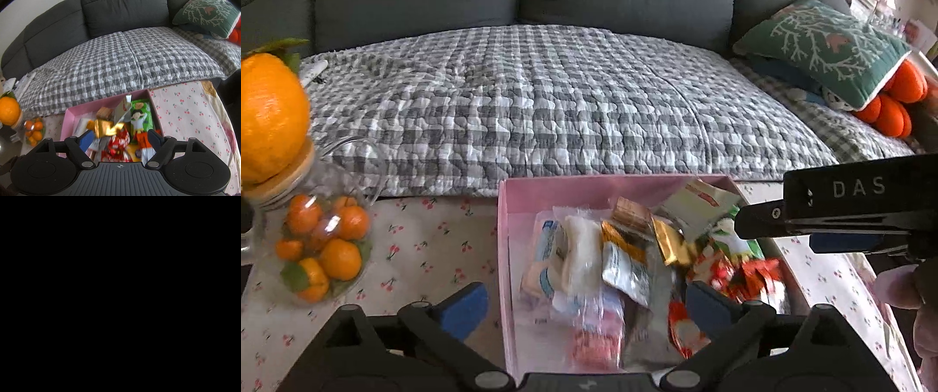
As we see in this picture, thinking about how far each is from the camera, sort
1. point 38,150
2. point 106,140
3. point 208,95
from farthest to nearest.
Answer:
point 208,95 > point 106,140 > point 38,150

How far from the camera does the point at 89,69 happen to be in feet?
1.214

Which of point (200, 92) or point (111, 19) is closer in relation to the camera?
point (200, 92)

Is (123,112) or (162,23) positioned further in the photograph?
(162,23)

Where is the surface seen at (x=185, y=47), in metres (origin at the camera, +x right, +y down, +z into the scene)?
(0.255, -0.224, 0.350)

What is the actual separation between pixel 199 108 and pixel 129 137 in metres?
0.212

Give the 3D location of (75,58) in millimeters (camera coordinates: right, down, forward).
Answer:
(-222, -224, 488)

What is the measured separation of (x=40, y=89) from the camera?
40.0cm

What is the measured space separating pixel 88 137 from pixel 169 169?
0.089 m

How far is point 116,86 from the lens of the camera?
12.79 inches

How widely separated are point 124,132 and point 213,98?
0.286 meters

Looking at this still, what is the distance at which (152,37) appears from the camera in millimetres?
471

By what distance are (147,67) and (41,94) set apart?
1.382ft

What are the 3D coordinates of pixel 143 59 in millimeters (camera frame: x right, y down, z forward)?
(74, -147, 343)

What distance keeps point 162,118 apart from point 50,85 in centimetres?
41.9

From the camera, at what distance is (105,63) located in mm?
372

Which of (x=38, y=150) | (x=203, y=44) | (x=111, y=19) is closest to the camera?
(x=38, y=150)

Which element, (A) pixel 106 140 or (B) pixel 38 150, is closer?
(B) pixel 38 150

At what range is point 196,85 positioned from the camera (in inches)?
11.50

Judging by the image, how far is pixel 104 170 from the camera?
0.053 metres

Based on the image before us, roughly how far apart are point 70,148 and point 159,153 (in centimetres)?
6.2

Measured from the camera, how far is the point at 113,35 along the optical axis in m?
0.574

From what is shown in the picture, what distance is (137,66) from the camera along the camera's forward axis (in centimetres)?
32.6
